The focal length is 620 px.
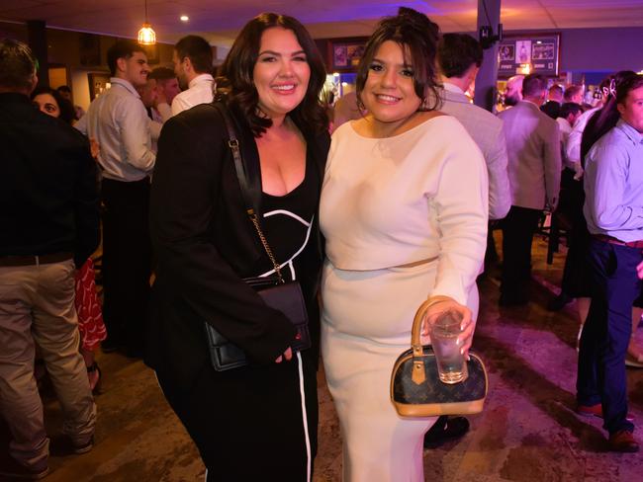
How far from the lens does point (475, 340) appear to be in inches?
165

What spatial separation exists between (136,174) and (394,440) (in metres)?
2.69

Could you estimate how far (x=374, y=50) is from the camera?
5.72ft

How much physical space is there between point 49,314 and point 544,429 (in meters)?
2.35

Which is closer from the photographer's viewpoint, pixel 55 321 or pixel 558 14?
pixel 55 321

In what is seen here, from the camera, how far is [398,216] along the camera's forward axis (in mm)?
1639

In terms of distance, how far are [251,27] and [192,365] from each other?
0.91 metres

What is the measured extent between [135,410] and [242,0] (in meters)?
6.54

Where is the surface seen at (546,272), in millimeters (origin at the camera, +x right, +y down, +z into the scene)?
(2130, 295, 5883)

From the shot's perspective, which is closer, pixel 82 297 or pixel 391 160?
pixel 391 160

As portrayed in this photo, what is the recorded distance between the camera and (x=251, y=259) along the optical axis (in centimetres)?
159

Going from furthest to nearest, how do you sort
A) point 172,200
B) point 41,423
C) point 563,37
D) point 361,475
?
point 563,37, point 41,423, point 361,475, point 172,200

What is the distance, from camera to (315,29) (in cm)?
1128

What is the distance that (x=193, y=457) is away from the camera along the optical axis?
2.79 meters

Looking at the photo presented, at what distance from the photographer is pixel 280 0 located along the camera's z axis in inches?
332

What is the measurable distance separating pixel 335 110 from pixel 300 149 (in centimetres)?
217

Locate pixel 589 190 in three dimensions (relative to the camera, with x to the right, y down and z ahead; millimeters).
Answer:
(1200, -228, 2787)

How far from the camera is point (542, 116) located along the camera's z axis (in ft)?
15.0

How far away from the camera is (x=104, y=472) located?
270 centimetres

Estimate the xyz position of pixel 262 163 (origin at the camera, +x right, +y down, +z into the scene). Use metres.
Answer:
(-0.16, -0.21, 1.64)

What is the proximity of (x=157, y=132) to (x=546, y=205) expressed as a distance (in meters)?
2.92

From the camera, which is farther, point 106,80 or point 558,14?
point 106,80

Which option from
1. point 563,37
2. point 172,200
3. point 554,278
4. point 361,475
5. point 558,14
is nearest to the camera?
point 172,200
